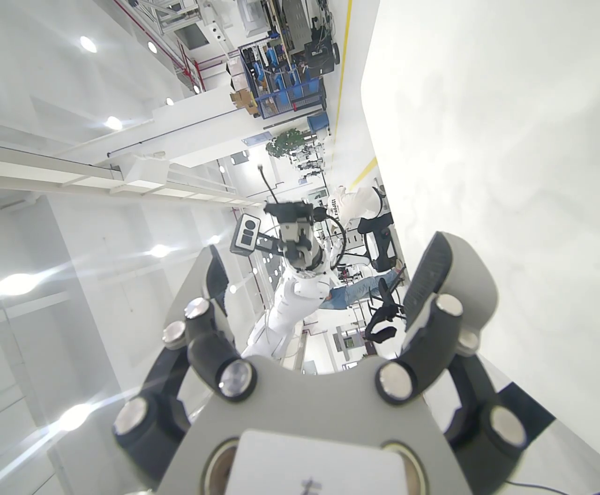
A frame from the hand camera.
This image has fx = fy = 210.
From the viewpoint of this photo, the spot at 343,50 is 2779 mm away.
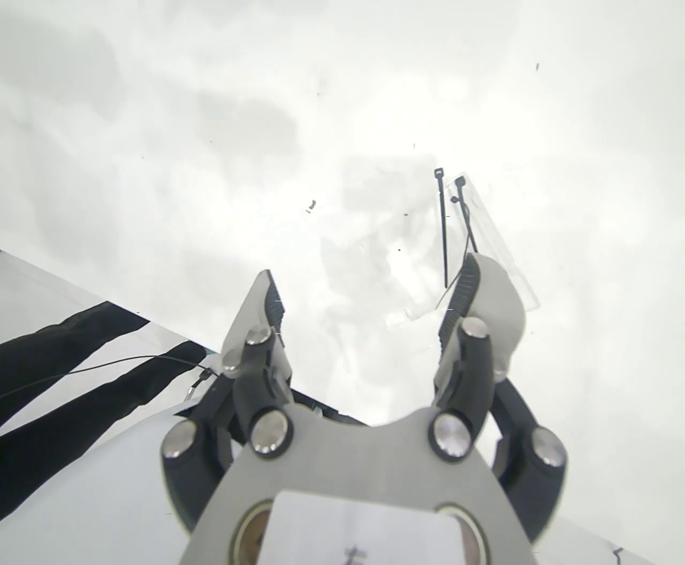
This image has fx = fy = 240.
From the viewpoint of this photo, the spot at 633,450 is 194 mm away.
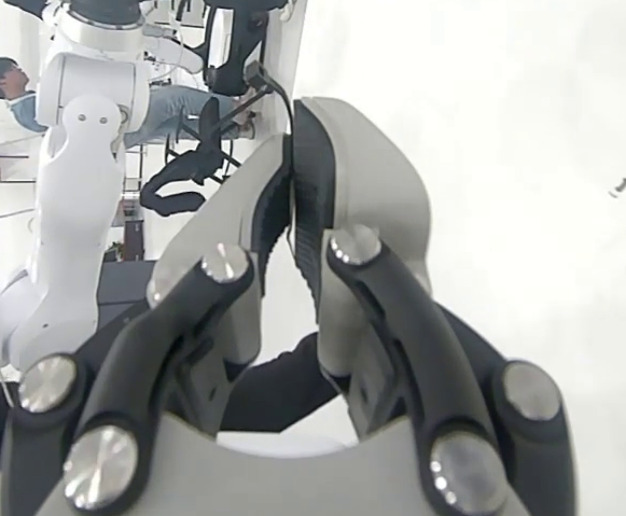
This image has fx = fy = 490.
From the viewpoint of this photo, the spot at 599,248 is 253 mm away.
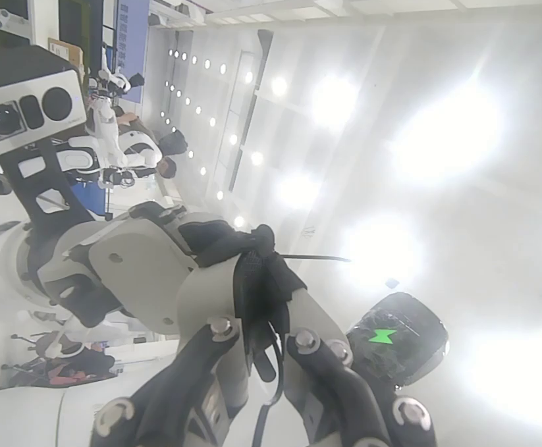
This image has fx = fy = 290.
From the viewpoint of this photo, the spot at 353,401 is 68 mm away.
